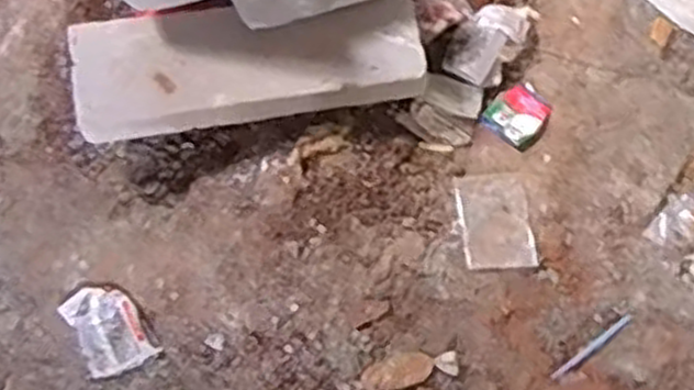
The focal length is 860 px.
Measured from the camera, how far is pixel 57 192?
1500 millimetres

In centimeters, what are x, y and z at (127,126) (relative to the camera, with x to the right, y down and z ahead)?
(-36.5, -11.3, 144.8)

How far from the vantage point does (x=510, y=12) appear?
1.600 m

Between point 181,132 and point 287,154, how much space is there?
18.9 centimetres

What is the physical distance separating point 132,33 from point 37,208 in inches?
13.38

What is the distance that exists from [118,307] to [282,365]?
11.56 inches

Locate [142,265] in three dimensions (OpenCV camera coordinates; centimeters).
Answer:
(-34.2, 11.8, 145.0)

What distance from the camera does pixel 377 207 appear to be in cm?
144.6

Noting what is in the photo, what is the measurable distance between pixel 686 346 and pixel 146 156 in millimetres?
964

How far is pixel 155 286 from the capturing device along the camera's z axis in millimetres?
1449

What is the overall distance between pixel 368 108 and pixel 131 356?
58.4 centimetres

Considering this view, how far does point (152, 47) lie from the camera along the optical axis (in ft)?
4.798

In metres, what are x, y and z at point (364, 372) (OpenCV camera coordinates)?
(0.027, 0.286, 1.384)

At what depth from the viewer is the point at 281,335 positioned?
1.414 m

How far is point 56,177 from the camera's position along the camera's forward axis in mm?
1502

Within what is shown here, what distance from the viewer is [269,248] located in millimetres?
1432

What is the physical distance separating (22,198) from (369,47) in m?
0.647

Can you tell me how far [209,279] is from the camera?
1.443 metres
